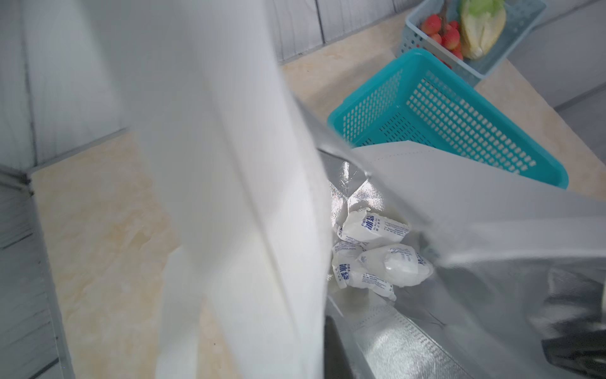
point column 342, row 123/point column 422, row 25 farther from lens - Point column 422, row 25
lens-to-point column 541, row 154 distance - 37 centimetres
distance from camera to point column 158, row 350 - 35 centimetres
